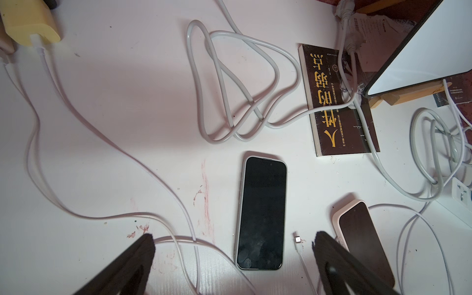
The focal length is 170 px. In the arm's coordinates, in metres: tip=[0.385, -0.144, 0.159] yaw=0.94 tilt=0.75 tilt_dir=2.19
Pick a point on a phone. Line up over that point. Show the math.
Phone: pixel (261, 220)
Where the gripper would land: (204, 209)
Error right in the image ≈ 0.082 m
Error up in the image ≈ -0.016 m
Image right, in the arm's axes = (cos(yaw), sin(yaw)) = (cos(0.94), sin(0.94)) = (0.590, 0.808)
Image up, in the arm's axes = (-sin(yaw), cos(yaw)) = (-0.808, 0.590)
Move = error right · image right + error up · image up = 0.082 · (0.590, 0.808) + (-0.016) · (-0.808, 0.590) = (0.061, 0.057) m
Target = tip + move = (0.385, -0.144) + (0.061, 0.057) = (0.446, -0.087) m
Length of the move = √(0.061² + 0.057²) = 0.083 m
Already lined up (within 0.02 m)? 0.083 ≥ 0.02, so no
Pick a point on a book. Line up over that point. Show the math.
Book: pixel (336, 126)
Where the gripper would land: (204, 209)
Error right in the image ≈ 0.237 m
Error up in the image ≈ 0.132 m
Image right, in the arm's axes = (cos(yaw), sin(yaw)) = (cos(0.94), sin(0.94)) = (0.590, 0.808)
Image up, in the arm's axes = (-sin(yaw), cos(yaw)) = (-0.808, 0.590)
Move = error right · image right + error up · image up = 0.237 · (0.590, 0.808) + 0.132 · (-0.808, 0.590) = (0.033, 0.269) m
Target = tip + move = (0.385, -0.144) + (0.033, 0.269) = (0.418, 0.125) m
Length of the move = √(0.033² + 0.269²) = 0.271 m
Already lined up (within 0.02 m)? 0.271 ≥ 0.02, so no
